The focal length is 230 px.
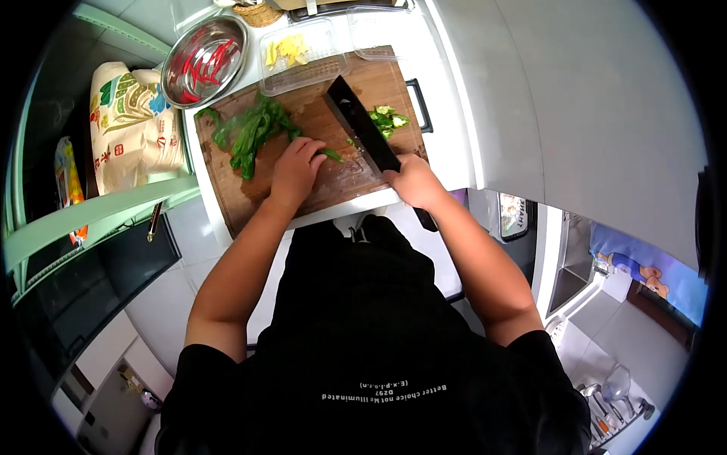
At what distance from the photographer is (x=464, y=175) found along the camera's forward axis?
0.49 metres

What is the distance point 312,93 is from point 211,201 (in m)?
0.31

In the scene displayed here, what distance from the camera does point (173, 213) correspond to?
3.861 ft

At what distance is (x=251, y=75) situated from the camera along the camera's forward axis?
0.38m

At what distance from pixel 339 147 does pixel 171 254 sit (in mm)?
1220

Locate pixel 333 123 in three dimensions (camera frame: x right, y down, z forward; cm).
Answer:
(-4.7, -19.0, 40.5)

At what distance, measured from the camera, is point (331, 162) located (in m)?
0.43

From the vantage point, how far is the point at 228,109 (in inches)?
14.50

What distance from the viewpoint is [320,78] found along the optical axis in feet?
1.18

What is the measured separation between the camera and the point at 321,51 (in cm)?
37.6

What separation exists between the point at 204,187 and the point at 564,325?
136.5 cm

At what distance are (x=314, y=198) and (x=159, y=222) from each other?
1.15 metres

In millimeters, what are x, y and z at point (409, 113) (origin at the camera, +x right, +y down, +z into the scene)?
(99, -220, 416)

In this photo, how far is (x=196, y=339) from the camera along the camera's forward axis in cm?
20.0

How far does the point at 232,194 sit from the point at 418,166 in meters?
0.35

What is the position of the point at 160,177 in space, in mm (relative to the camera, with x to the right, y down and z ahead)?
(-513, -123, 428)

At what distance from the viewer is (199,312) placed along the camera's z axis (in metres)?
0.23
